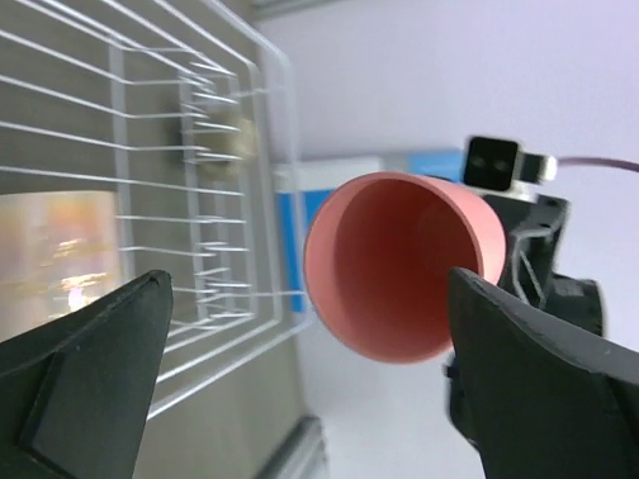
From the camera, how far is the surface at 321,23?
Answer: Roughly 82.0 cm.
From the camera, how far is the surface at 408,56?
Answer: Roughly 78.8 cm.
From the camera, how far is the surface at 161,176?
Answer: Roughly 50.7 cm.
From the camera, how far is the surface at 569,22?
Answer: Roughly 72.2 cm.
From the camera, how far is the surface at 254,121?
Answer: Roughly 75.1 cm.
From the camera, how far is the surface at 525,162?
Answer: Roughly 38.4 cm.
